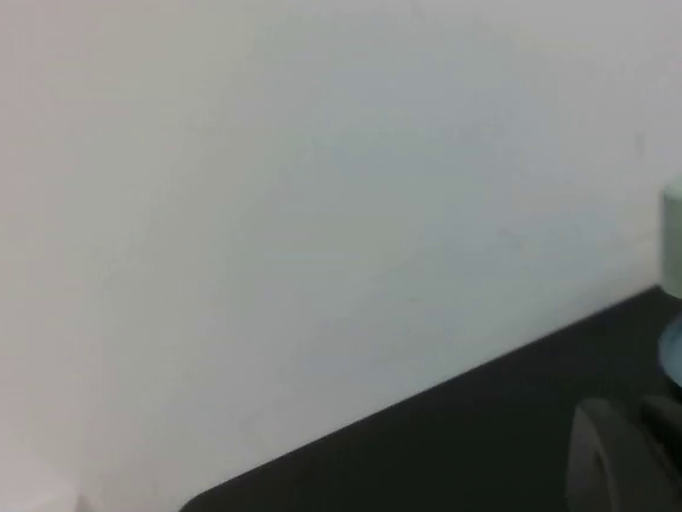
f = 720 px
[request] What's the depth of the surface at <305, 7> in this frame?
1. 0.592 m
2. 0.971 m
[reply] 1. 0.592 m
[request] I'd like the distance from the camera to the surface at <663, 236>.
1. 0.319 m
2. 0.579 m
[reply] 2. 0.579 m
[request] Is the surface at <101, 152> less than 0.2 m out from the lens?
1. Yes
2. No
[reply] 2. No
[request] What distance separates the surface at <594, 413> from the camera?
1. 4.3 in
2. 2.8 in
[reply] 1. 4.3 in
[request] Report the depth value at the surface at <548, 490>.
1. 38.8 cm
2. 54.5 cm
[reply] 2. 54.5 cm
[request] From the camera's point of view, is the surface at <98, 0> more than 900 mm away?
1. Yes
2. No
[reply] 2. No
